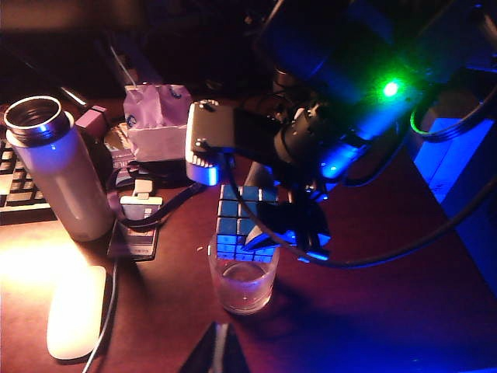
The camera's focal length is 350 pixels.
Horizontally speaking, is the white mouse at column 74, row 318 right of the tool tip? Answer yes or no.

no

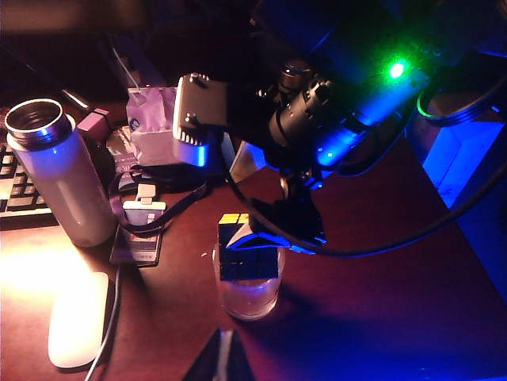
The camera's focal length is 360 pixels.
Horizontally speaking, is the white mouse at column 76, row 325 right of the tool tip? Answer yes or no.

no

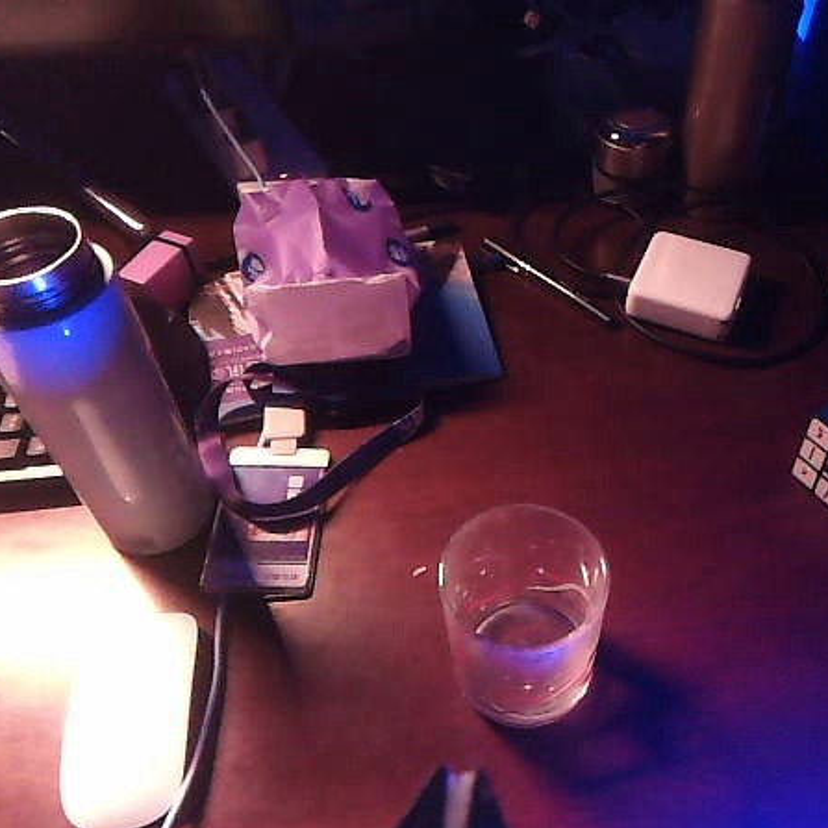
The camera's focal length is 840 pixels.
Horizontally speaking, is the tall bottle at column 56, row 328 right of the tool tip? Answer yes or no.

no

